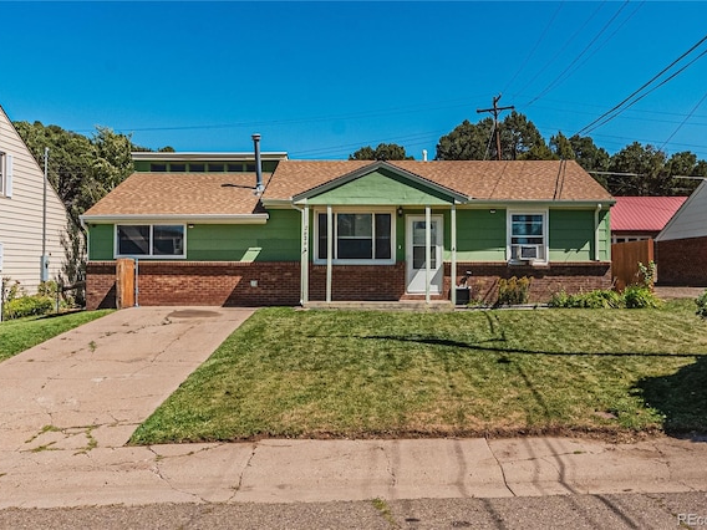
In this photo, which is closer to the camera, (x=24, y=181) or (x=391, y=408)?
(x=391, y=408)

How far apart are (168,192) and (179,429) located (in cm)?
1262

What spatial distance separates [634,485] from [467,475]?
143cm

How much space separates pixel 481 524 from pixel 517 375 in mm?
3948

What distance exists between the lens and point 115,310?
14.5m

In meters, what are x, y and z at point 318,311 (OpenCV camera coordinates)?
(-0.88, 1.15, 13.62)

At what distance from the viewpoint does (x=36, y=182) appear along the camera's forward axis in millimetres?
21046

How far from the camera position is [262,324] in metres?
12.0

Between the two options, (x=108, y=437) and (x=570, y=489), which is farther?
(x=108, y=437)

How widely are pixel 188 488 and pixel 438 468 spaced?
7.55 feet

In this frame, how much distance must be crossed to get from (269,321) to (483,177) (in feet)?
29.2

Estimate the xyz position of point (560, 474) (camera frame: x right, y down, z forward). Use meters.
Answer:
(1.91, 1.93, 5.04)

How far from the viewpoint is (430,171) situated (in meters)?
18.3

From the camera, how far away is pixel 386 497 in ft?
15.3

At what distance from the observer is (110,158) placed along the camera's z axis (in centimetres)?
3080

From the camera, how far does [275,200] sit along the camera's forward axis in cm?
1517

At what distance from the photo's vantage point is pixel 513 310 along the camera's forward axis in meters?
13.6

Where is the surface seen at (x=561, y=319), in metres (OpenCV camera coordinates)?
(4.55, 1.18, 11.94)

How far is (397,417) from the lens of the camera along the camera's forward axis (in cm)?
640

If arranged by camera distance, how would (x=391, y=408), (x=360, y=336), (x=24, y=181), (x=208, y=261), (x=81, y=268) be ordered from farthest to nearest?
1. (x=81, y=268)
2. (x=24, y=181)
3. (x=208, y=261)
4. (x=360, y=336)
5. (x=391, y=408)

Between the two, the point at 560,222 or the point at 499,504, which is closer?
the point at 499,504

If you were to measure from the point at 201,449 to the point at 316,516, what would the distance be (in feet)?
6.55

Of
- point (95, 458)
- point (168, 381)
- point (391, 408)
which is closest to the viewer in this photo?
point (95, 458)
